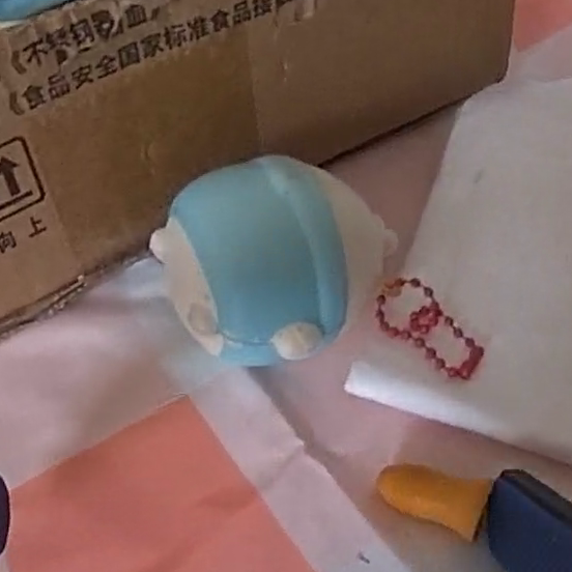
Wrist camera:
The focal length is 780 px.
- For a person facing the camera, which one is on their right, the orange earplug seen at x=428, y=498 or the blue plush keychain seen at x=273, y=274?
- the blue plush keychain
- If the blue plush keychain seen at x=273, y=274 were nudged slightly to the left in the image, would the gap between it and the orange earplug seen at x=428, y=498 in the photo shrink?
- no
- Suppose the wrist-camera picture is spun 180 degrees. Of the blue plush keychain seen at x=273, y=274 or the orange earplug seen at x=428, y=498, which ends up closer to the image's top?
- the orange earplug
